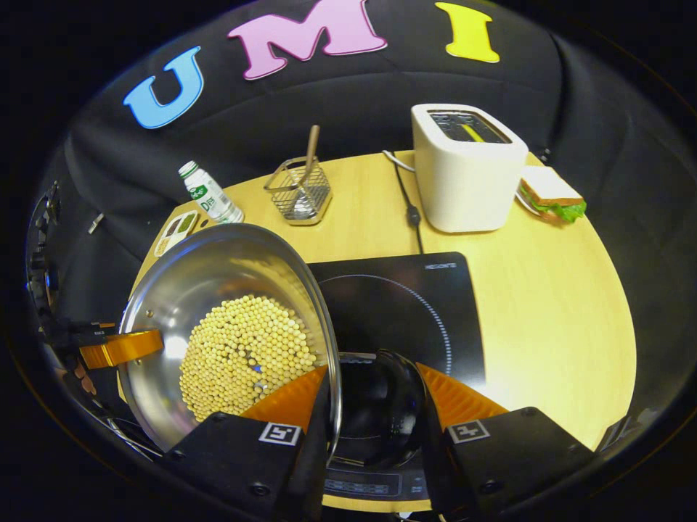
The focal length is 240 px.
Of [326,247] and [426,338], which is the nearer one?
[426,338]

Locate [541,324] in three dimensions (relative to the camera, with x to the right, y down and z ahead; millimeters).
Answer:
(237, 89, 206)

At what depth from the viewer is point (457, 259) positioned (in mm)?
248

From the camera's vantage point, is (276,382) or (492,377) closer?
(276,382)

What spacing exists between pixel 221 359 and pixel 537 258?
421mm

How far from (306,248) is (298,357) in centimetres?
25.6

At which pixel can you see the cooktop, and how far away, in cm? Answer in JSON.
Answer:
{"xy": [399, 312], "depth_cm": 23.2}

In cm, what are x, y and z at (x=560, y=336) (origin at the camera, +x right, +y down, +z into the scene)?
(26.1, 10.7, 18.6)

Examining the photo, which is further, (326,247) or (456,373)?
(326,247)

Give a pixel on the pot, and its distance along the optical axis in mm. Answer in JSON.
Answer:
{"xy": [223, 319], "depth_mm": 214}

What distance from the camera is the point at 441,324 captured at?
21.1 cm

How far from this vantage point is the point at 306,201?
38.8 centimetres

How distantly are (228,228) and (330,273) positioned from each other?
0.14 metres

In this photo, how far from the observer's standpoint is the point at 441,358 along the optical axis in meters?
0.19

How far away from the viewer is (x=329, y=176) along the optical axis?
0.52 m

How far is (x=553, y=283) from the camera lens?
0.23 m

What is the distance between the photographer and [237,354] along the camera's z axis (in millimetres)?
188

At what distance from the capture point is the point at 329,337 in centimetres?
11.1

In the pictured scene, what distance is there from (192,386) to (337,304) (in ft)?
0.66
